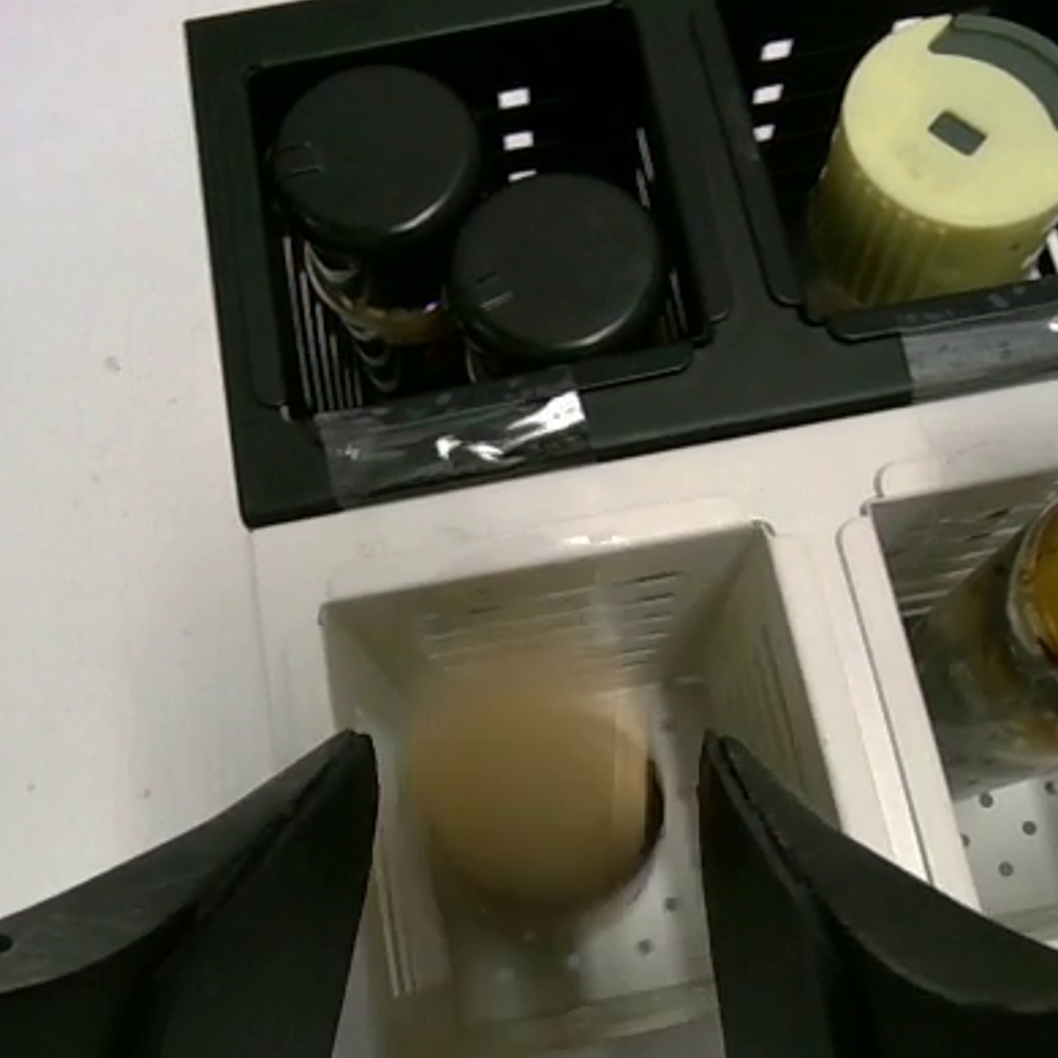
Question: What's the minimum gripper opening that fits around the black cap at pixel (558,259)? (Unit: inches)
Answer: 1.5 inches

Question: What's the distance from my viewpoint to the black cap at pixel (558,259)? (Unit: inches)
Answer: 7.4 inches

